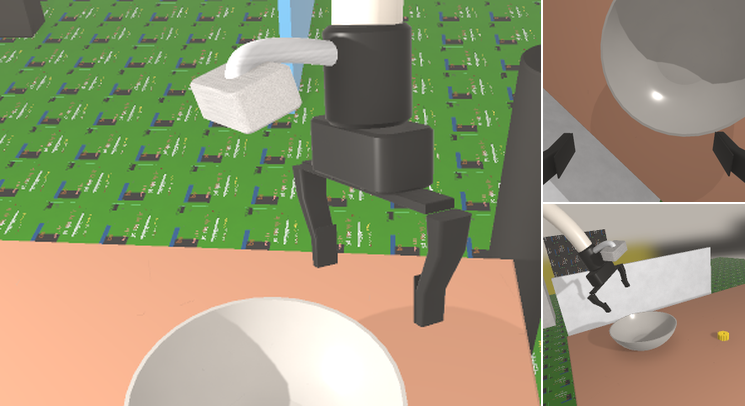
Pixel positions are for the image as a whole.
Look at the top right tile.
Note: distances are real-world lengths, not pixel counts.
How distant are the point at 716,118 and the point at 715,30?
107 mm

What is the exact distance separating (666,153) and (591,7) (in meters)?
0.245

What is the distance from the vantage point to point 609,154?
2.575 ft

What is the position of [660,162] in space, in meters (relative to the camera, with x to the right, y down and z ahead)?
(0.025, 0.091, 0.271)

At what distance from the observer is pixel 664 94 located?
244 millimetres

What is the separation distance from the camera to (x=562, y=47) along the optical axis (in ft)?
0.994

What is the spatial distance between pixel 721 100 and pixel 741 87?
2.6cm

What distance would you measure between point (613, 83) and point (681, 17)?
4.72 inches

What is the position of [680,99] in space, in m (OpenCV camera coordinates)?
(0.048, -0.002, 0.237)

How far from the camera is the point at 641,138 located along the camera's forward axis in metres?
0.277

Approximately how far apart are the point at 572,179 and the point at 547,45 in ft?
1.466

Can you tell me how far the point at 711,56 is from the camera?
0.735ft

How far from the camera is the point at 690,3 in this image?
8.53 inches

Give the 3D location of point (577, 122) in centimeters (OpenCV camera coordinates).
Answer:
(-29.9, 9.7, 82.8)

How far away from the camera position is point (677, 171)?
26.5cm

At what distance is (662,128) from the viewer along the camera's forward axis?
0.209 metres

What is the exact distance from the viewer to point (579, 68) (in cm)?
29.8
